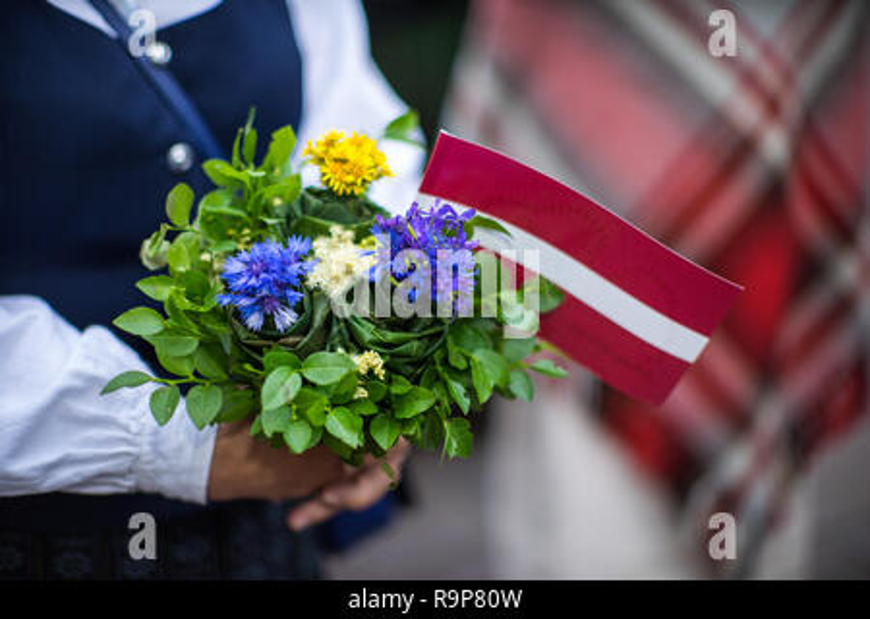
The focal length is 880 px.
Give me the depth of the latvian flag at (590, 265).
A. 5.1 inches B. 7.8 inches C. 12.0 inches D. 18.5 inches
D. 18.5 inches
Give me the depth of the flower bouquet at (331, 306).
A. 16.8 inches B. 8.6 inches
A. 16.8 inches
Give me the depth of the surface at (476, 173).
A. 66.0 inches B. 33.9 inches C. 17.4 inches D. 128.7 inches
C. 17.4 inches
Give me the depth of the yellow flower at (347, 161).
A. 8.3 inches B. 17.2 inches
B. 17.2 inches
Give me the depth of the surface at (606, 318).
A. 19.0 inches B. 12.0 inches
A. 19.0 inches
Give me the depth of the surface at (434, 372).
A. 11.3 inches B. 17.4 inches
B. 17.4 inches
